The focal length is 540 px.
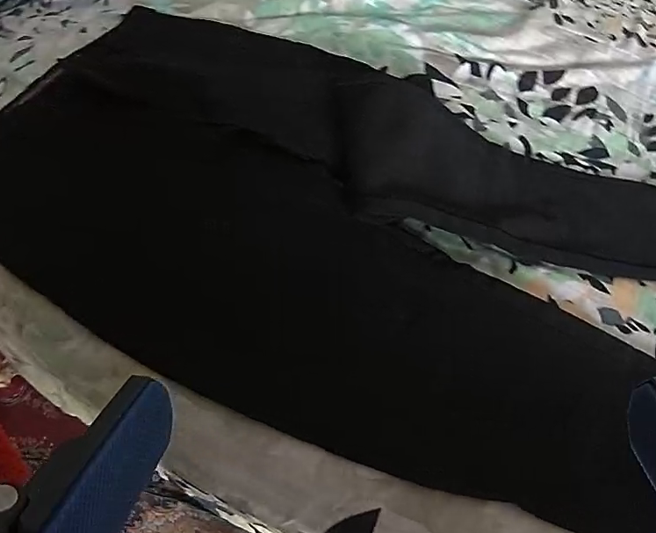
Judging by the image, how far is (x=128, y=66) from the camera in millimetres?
528

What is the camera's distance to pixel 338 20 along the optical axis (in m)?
0.66

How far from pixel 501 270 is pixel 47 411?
717mm

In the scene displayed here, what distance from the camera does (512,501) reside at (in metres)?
0.31

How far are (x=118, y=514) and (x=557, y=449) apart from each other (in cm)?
31.9

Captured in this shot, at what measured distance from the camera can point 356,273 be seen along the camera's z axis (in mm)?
410

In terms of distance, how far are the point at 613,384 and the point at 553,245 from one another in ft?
0.46

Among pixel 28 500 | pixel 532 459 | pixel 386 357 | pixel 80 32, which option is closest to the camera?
pixel 28 500

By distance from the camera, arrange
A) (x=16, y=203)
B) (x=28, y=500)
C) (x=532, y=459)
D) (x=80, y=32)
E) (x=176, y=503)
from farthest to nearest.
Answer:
(x=176, y=503) > (x=80, y=32) > (x=16, y=203) > (x=532, y=459) > (x=28, y=500)

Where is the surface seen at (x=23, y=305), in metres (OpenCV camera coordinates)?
(-0.246, 0.035, 0.385)

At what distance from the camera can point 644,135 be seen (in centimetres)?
56.9

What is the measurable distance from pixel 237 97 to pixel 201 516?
566 mm

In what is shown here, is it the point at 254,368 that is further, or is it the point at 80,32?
the point at 80,32

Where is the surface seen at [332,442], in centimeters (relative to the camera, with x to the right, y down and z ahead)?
(0.1, 11.3, 33.5)

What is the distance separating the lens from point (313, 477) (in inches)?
12.92

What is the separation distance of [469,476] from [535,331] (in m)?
0.13

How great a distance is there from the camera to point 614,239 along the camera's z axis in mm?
459

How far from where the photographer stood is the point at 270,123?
489 millimetres

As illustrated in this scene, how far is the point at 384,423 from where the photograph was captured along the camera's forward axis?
0.34 m

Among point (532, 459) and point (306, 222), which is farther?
point (306, 222)

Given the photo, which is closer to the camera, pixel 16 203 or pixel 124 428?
pixel 124 428

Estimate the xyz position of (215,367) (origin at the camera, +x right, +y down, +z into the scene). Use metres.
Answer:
(-0.077, 0.069, 0.360)

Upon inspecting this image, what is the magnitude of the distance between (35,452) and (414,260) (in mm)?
678
